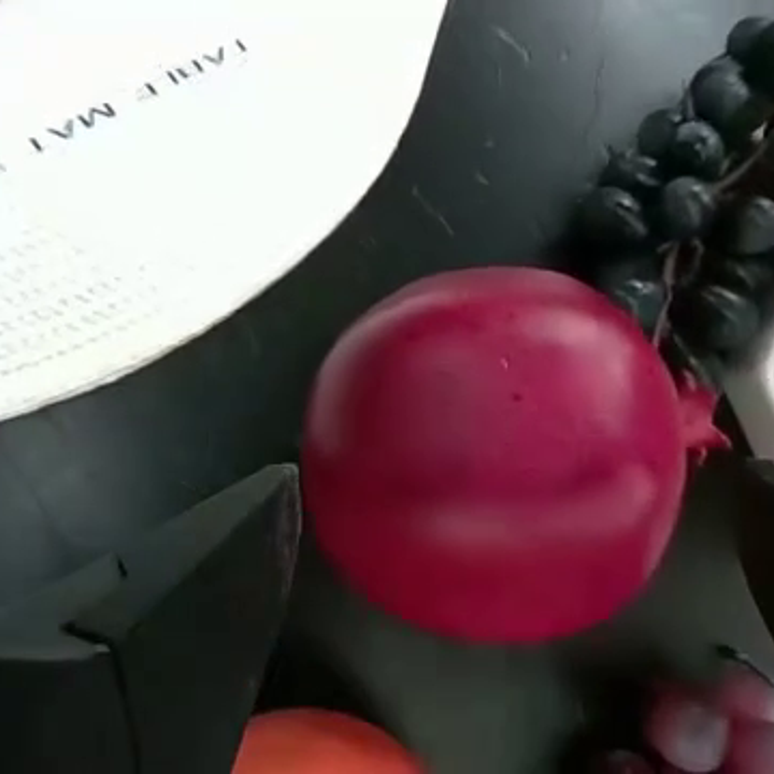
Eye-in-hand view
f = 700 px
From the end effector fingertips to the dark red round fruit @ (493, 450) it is 1 centimetre.
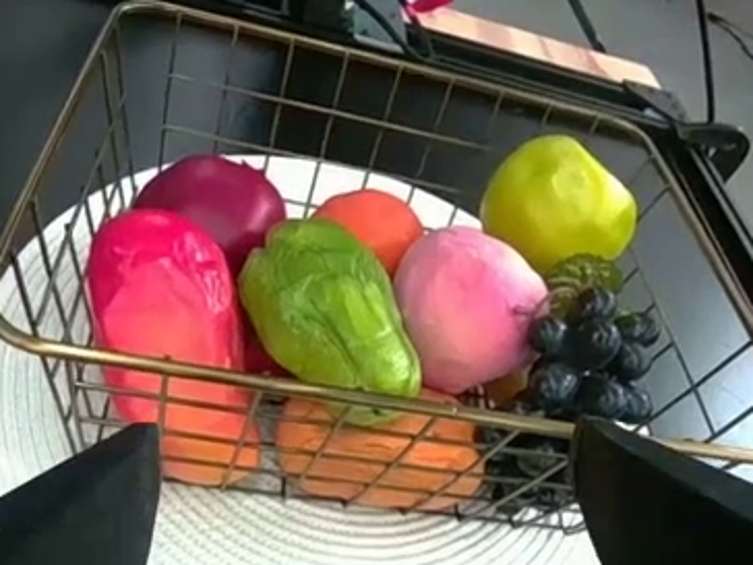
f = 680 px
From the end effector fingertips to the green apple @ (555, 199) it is 25 centimetres.
